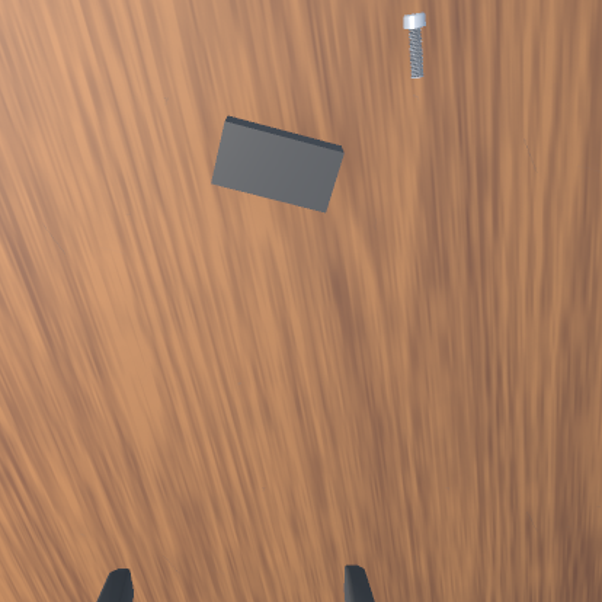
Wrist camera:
The block seen at (277, 165) lies roughly 0.271 metres from the fingertips.
The approach depth from the fingertips to the bolt seen at (415, 42) is about 0.280 metres.
Compared with the jaws, the bolt seen at (415, 42) is off to the right.
